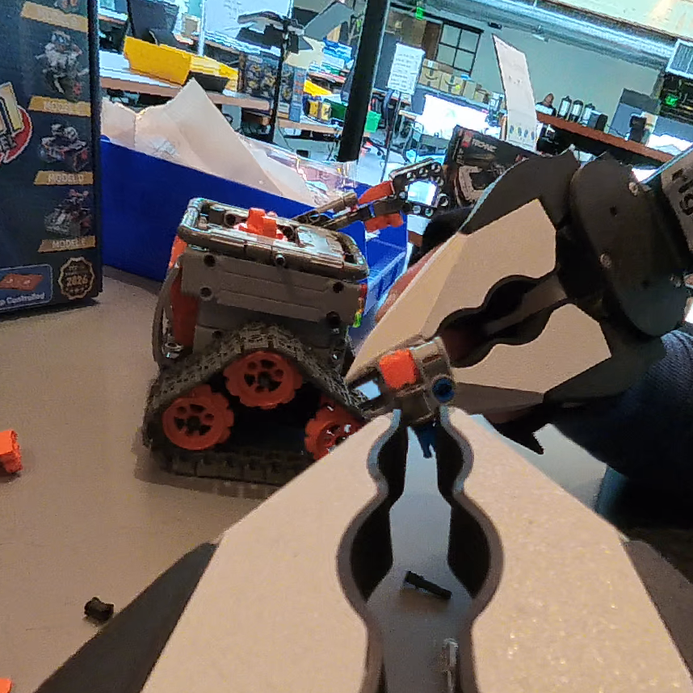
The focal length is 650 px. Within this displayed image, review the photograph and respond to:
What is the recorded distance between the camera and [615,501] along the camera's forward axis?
0.38 m

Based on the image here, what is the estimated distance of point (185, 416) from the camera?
1.165 ft

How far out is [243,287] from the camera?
35.2 cm

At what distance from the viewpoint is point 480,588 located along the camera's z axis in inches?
3.78

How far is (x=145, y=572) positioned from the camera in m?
0.28

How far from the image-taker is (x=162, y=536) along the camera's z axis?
0.30 m

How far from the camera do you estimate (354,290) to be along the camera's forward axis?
359mm
